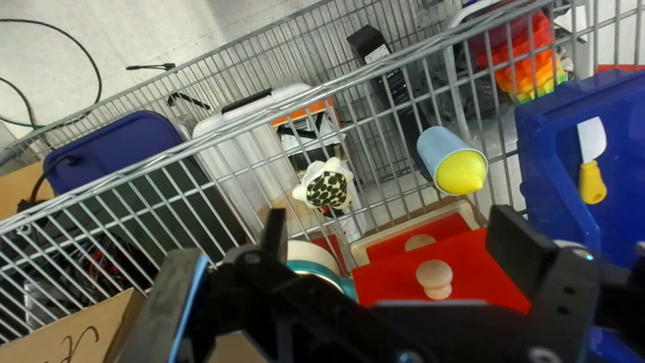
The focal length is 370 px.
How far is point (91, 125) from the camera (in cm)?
104.6
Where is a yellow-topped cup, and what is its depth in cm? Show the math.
Location: (455, 163)
Opposite edges: (435, 184), (464, 142)
Apparent size = sqrt((464 - 435)^2 + (184 - 142)^2) = 51 px
Physical size ≈ 4.5 cm
Depth = focal length * physical size / apparent size = 370 * 4.5 / 51 = 32.6 cm
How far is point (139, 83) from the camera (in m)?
1.015
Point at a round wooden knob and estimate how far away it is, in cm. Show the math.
Location: (433, 270)
Opposite edges: (417, 279), (451, 279)
Apparent size = 451 - 417 = 34 px
Physical size ≈ 2.3 cm
Depth = focal length * physical size / apparent size = 370 * 2.3 / 34 = 25.0 cm
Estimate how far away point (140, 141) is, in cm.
75.3
